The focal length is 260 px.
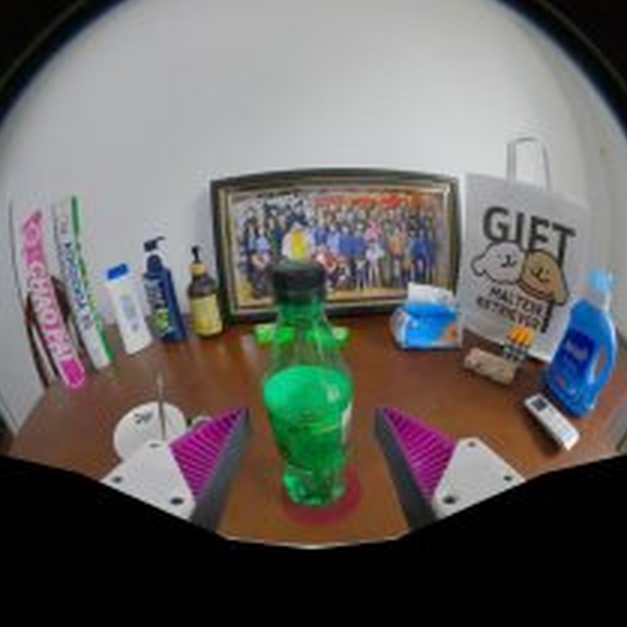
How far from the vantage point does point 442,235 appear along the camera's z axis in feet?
1.954

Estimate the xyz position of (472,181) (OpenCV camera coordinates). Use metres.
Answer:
(0.336, -0.277, 0.424)

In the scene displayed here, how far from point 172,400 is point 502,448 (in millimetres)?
515

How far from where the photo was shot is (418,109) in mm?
516

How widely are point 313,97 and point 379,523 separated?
0.829 m

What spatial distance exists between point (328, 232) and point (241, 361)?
343 mm

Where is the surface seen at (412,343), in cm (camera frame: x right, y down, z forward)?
(19.0, 5.8, 47.8)

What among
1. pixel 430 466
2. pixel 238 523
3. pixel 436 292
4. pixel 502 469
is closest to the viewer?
pixel 502 469

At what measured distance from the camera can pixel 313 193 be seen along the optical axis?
1.848 ft

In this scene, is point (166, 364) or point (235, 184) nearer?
point (166, 364)

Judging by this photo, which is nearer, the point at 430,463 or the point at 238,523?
the point at 430,463

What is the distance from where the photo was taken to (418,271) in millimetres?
620

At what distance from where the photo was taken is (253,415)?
35.9cm

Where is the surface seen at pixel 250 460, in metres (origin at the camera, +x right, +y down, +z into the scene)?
(-0.079, 0.185, 0.286)

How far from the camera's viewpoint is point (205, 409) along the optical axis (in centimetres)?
36.8

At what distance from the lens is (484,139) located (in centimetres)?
54.6

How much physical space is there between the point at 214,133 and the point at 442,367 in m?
0.746

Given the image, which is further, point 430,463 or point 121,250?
point 121,250

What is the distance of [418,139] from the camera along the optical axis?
0.557 metres

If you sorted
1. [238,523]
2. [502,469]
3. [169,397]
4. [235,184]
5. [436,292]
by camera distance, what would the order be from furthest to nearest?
[235,184] > [436,292] > [169,397] > [238,523] > [502,469]

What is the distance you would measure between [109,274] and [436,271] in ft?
2.588

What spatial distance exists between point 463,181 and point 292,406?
0.788 m

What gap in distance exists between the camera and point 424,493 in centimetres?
6.8
